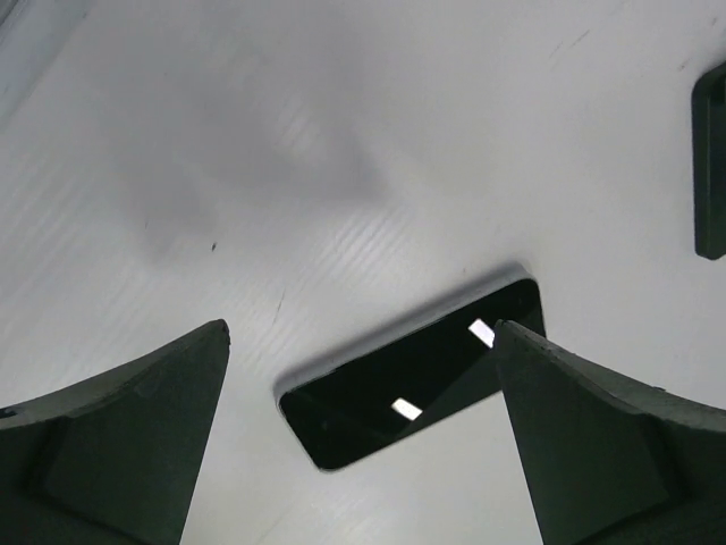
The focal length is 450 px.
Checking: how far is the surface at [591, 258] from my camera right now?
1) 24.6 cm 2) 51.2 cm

1) 24.6 cm

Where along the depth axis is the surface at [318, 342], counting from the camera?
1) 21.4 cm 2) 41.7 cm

1) 21.4 cm

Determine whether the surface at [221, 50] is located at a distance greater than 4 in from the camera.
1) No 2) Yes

2) Yes

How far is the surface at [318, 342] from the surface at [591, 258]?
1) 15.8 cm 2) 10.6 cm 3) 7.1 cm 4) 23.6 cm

1) 15.8 cm

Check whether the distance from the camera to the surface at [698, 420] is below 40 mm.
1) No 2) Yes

1) No

